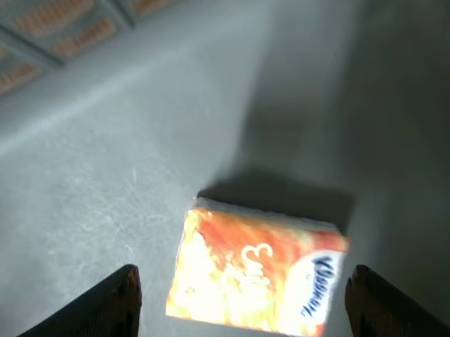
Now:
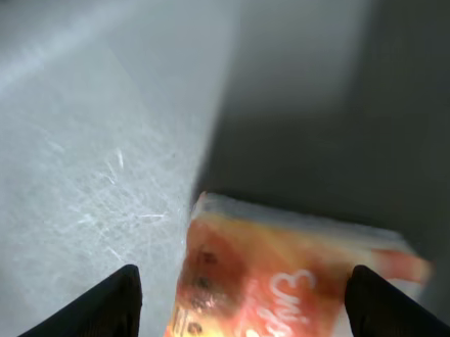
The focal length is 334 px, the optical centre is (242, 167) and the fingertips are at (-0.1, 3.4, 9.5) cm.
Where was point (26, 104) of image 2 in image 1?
[68, 136]
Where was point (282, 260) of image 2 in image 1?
[250, 238]
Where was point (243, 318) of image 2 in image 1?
[224, 279]
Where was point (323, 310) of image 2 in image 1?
[279, 273]
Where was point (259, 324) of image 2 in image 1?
[235, 283]
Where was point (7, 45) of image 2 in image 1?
[64, 94]
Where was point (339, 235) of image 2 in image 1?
[289, 222]
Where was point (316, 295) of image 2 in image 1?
[273, 261]
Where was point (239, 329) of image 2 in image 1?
[221, 287]
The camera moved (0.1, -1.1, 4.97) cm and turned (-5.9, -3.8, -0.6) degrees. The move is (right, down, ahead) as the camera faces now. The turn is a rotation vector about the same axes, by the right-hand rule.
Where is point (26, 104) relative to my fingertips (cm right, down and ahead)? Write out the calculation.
Match in image 1: (68, 136)
Lens distortion: small
Without the rotation = (68, 136) rotated by (5.9, 3.8, 0.6) degrees = (93, 101)
Disparity in x = 93 − 26 = 67 px
Pixels from centre = 93 − 242 = -149 px
Depth = (focal length × move right − pixels from centre × move ahead) / disparity = (334 × 0.1 − (-149) × 4.97) / 67 = (33.4 − (-740.53)) / 67 = 773.93 / 67 = 11.6 cm
Right of the camera = (x − centre x) × depth / focal length = (26 − 242) × 11.6 / 334 = -7.5 cm
Down from the camera = (y − centre y) × depth / focal length = (104 − 167) × 11.6 / 334 = -2.2 cm
Offset = (right, down, depth) − fingertips = (-7.5, -2.2, 11.6) − (-0.1, 3.4, 9.5) = (-7.4, -5.6, 2.1) cm
Is that point where the fingertips would close? no
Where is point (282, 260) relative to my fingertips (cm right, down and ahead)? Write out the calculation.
Match in image 1: (250, 238)
Lens distortion: small
Without the rotation = (250, 238) rotated by (5.9, 3.8, 0.6) degrees = (271, 203)
Disparity in y = 203 − 260 = -57 px
Pixels from centre = 203 − 167 = 36 px
Depth = (focal length × move down − pixels from centre × move ahead) / disparity = (334 × (-1.1) − 36 × 4.97) / (-57) = (-367.4 − 178.92) / (-57) = -546.32 / (-57) = 9.6 cm
Right of the camera = (x − centre x) × depth / focal length = (282 − 242) × 9.6 / 334 = 1.1 cm
Down from the camera = (y − centre y) × depth / focal length = (260 − 167) × 9.6 / 334 = 2.7 cm
Offset = (right, down, depth) − fingertips = (1.1, 2.7, 9.6) − (-0.1, 3.4, 9.5) = (1.2, -0.7, 0.1) cm
Is that point where the fingertips would close? yes
